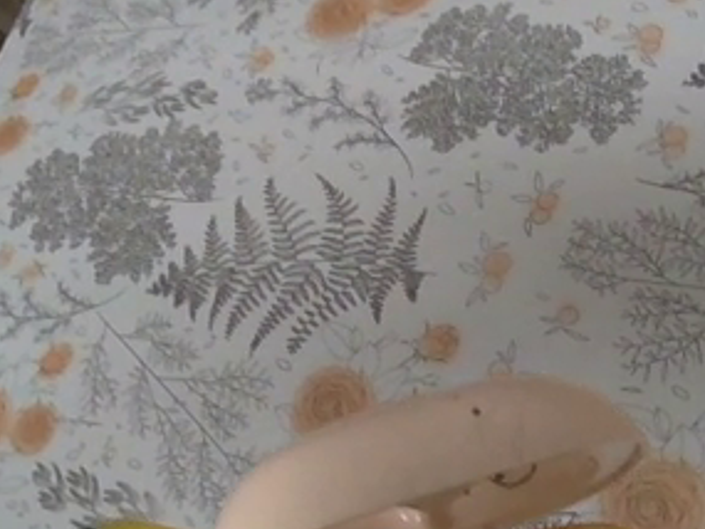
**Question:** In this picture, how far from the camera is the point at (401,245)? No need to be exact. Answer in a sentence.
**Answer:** It's about 46 centimeters away.

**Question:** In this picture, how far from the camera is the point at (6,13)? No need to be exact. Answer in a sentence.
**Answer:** It's about 78 centimeters away.

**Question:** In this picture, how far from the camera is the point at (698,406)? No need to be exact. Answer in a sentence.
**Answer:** It's about 37 centimeters away.

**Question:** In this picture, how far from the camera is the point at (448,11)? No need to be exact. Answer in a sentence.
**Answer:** It's about 52 centimeters away.

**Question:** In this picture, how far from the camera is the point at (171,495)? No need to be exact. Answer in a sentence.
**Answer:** It's about 46 centimeters away.

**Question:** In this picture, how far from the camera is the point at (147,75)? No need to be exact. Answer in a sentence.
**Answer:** It's about 60 centimeters away.

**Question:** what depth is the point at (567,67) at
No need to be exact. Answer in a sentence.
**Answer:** It's 47 centimeters away.

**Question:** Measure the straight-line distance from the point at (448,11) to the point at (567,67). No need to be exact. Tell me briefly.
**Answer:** roughly 8 centimeters

